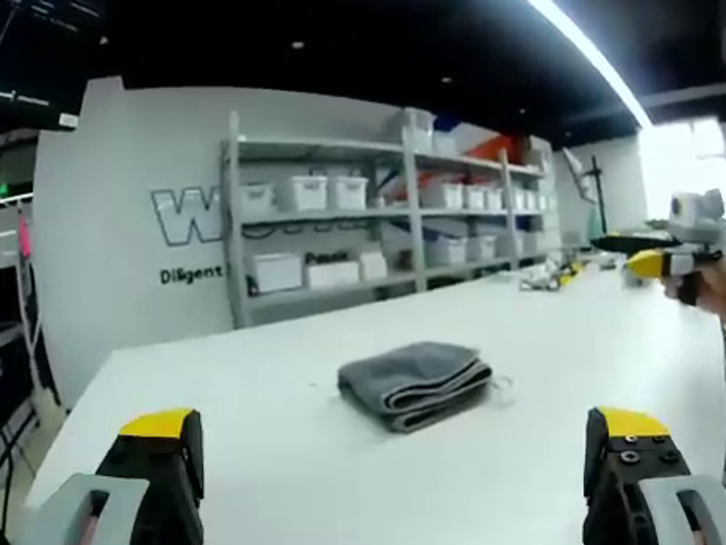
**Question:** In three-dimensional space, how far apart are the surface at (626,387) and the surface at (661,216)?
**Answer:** It comes to 5.74 m.

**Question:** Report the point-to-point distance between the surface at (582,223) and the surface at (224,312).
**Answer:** My estimate is 5.60 m.

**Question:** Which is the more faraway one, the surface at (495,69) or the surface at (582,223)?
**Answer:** The farther one is the surface at (582,223).

